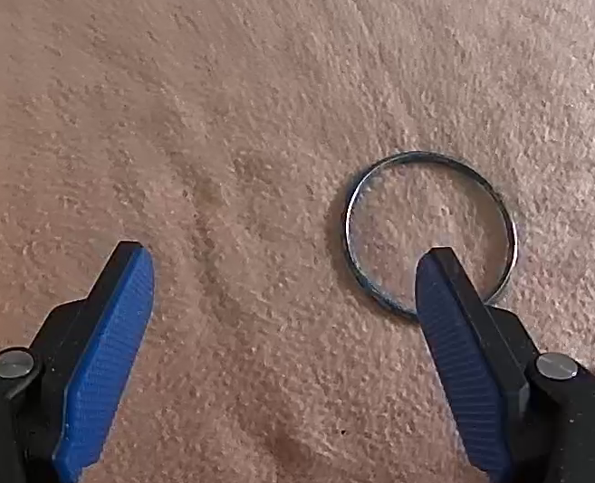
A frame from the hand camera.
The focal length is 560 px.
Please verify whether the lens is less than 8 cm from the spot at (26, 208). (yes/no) no
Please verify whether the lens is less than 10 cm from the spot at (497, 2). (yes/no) no
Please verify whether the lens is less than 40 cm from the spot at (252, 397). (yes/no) yes
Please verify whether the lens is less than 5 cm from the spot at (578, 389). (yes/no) no
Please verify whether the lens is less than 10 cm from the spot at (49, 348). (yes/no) yes
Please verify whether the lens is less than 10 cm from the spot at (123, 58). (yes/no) no
